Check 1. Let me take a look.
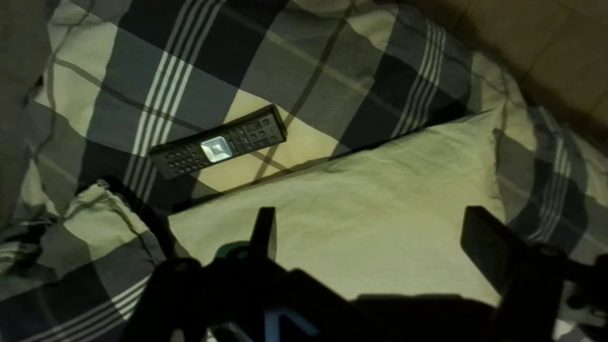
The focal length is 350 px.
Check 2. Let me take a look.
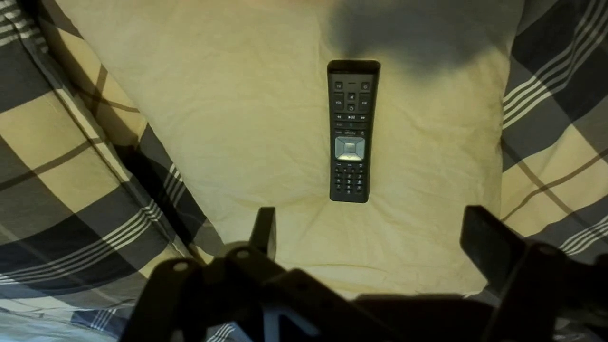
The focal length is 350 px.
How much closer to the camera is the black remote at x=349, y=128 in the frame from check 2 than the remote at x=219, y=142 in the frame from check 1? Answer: 4.1 inches
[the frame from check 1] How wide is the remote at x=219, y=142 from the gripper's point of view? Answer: 1.8 inches
